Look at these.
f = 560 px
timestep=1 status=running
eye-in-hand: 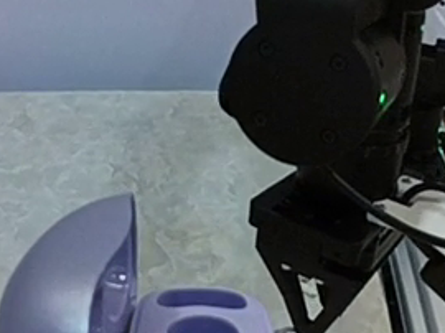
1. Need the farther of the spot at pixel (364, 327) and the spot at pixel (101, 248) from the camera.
The spot at pixel (364, 327).
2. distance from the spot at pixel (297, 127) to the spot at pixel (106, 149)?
452 millimetres.
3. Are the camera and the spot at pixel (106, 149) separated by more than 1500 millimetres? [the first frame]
Nope.
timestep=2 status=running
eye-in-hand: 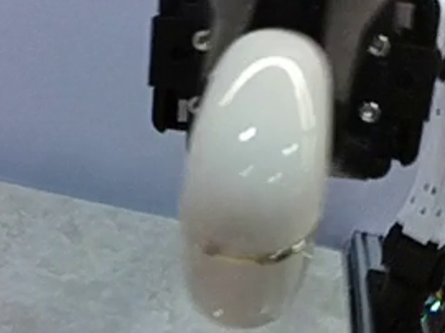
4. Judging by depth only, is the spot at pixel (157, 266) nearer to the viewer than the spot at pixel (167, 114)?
Nope.
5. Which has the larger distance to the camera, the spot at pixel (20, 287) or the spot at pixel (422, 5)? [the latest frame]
The spot at pixel (20, 287).
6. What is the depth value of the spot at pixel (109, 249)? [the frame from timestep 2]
760 millimetres.
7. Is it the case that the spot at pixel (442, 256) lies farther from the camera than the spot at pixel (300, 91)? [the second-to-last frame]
Yep.
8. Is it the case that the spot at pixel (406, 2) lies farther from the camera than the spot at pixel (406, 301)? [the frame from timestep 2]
Nope.
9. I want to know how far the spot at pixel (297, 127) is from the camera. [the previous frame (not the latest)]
202 millimetres.
